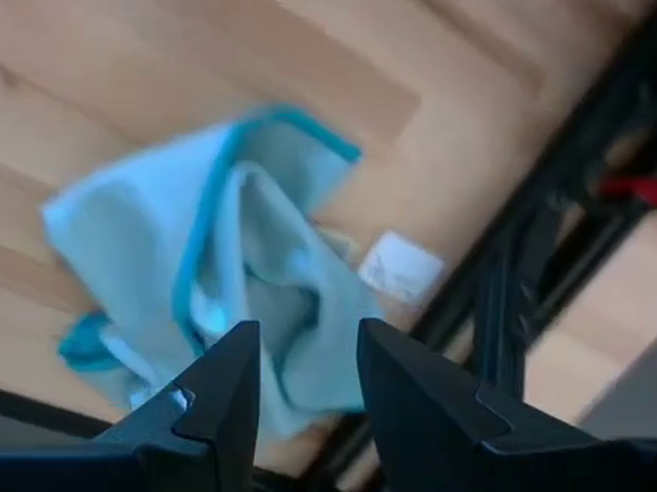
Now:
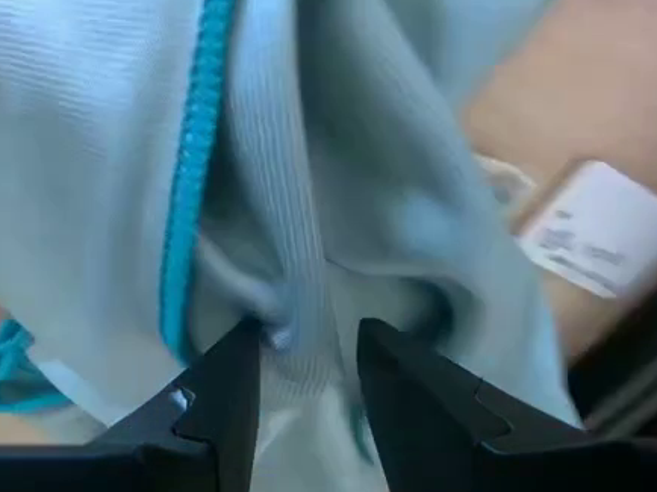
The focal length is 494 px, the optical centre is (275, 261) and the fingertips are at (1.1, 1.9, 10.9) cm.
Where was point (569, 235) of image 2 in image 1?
[382, 269]
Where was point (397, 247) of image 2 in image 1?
[286, 270]
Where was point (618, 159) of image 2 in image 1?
[400, 229]
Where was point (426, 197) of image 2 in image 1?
[299, 251]
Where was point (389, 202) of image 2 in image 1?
[282, 250]
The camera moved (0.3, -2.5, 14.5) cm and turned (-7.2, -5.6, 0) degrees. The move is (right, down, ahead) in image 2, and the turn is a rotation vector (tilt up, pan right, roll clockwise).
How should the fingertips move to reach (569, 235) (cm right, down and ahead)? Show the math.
Same point in image 1: (382, 269)
Lens distortion: small
With the camera's turn undone = (382, 269) rotated by (7.2, 5.6, 0) degrees = (435, 206)
Parallax in x = 435 - 569 = -134 px
Pixels from centre = 435 - 275 = 160 px
Depth = (focal length * move right - pixels from centre * move ahead) / parallax = (494 * 0.3 - 160 * 14.5) / (-134) = (148.2 - 2320) / (-134) = -2171.8 / (-134) = 16.2 cm
Right of the camera ~ 9.8 cm
Down from the camera ~ -0.9 cm
From the fingertips = (right, down, depth) - fingertips = (9.8, -0.9, 16.2) - (1.1, 1.9, 10.9) = (8.7, -2.8, 5.3) cm
Would closing now pinch that exact spot? no
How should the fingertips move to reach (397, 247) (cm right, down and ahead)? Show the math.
Same point in image 1: (286, 270)
Lens distortion: small
With the camera's turn undone = (286, 270) rotated by (7.2, 5.6, 0) degrees = (335, 208)
Parallax in x = 335 - 397 = -62 px
Pixels from centre = 335 - 275 = 60 px
Depth = (focal length * move right - pixels from centre * move ahead) / parallax = (494 * 0.3 - 60 * 14.5) / (-62) = (148.2 - 870) / (-62) = -721.8 / (-62) = 11.6 cm
Right of the camera = (x - centre x) * depth / focal length = (397 - 275) * 11.6 / 494 = 2.9 cm
Down from the camera = (y - centre y) * depth / focal length = (247 - 261) * 11.6 / 494 = -0.3 cm
From the fingertips = (right, down, depth) - fingertips = (2.9, -0.3, 11.6) - (1.1, 1.9, 10.9) = (1.8, -2.2, 0.7) cm
Would closing now pinch that exact spot? no
